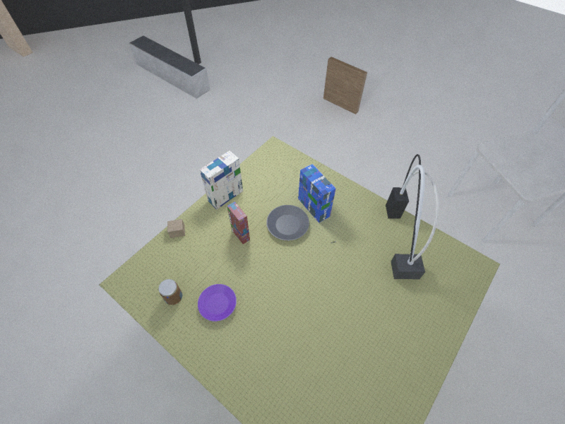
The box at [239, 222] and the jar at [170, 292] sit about 0.35 metres from each other.
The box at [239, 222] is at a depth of 1.34 metres.
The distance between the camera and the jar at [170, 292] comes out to 1.25 metres.
